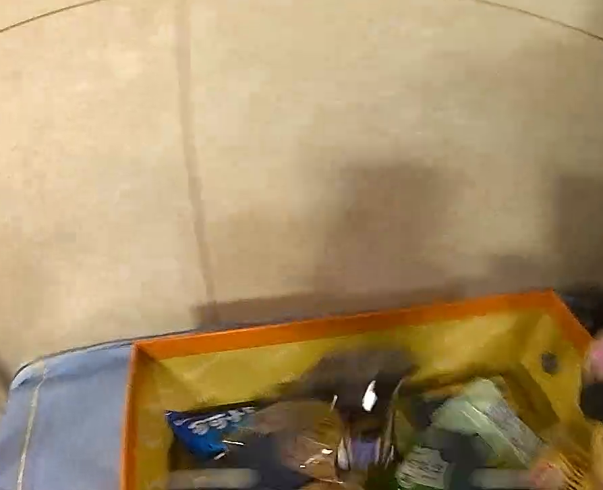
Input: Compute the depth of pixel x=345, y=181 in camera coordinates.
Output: About 32.1 centimetres.
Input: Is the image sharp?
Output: No, it is blurry, especially around the items in the box.
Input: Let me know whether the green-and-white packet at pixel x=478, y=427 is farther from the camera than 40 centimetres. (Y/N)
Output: N.
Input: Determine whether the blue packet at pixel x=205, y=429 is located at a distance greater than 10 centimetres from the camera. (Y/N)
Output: Y.
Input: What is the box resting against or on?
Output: Blue denim-like fabric, beside a beige surface
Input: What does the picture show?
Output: An orange-rimmed box with a yellow inside holds several packets and other items, next to blue fabric and a plain beige surface.
